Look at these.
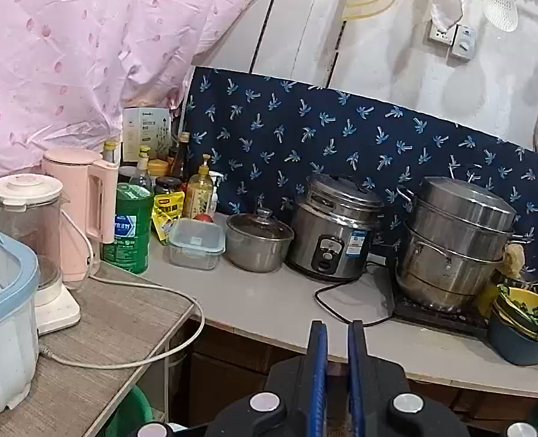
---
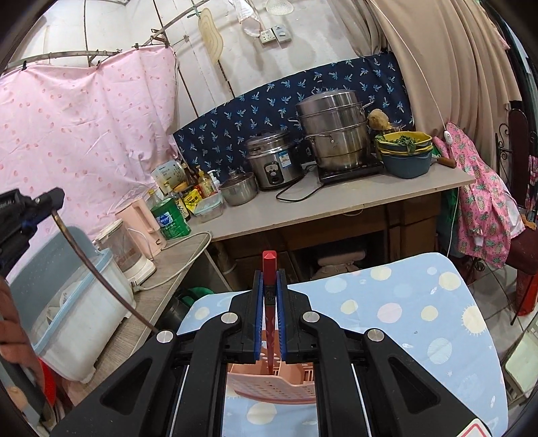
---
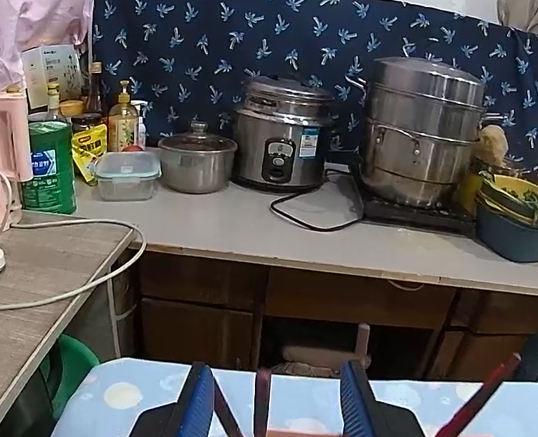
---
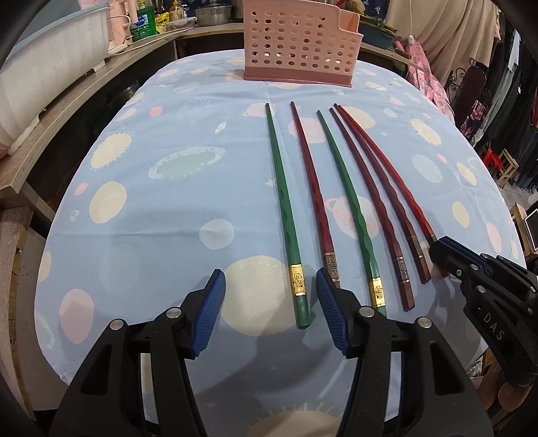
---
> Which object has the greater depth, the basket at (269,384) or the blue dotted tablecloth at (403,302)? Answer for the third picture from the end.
The farther one is the blue dotted tablecloth.
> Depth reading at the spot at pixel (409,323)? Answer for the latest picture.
Approximately 6.6 cm.
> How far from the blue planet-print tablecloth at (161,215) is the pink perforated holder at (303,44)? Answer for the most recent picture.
About 29.7 cm, straight-line.
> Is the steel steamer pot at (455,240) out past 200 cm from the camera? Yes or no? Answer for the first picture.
no
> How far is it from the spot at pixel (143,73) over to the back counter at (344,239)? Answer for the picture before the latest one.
Looks like 82.1 cm.
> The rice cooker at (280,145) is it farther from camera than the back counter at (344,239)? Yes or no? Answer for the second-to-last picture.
yes
